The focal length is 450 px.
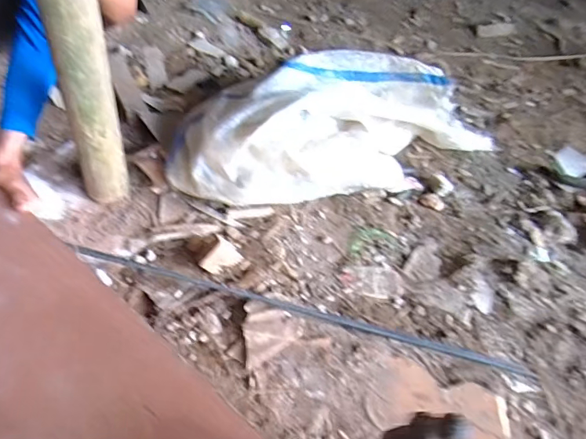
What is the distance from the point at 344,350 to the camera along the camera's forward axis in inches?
26.39

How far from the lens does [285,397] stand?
634 millimetres

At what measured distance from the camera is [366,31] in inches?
54.05

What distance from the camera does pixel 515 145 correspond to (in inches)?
41.43

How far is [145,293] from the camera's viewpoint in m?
0.73

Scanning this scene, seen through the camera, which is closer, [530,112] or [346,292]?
[346,292]

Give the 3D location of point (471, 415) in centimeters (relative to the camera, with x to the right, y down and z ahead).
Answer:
(23.8, 26.2, 60.2)

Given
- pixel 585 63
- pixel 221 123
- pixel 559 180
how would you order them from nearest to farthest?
pixel 221 123, pixel 559 180, pixel 585 63

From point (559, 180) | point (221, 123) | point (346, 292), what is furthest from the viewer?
point (559, 180)

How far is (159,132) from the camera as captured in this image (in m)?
0.96

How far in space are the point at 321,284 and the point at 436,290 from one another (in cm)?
19.7

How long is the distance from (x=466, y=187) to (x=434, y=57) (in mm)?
540

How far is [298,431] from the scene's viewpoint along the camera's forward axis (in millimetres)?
604

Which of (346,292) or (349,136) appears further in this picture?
(349,136)

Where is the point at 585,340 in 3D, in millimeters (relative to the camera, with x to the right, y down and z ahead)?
(454, 188, 705)

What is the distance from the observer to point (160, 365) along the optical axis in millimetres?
533

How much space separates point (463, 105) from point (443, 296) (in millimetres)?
596

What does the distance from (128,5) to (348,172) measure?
0.52 metres

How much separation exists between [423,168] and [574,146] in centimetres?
37.2

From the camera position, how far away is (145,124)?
0.98m

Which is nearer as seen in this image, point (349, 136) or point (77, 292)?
point (77, 292)

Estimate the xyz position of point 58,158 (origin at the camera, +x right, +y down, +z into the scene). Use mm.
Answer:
(-503, -130, 943)

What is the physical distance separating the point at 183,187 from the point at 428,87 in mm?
594
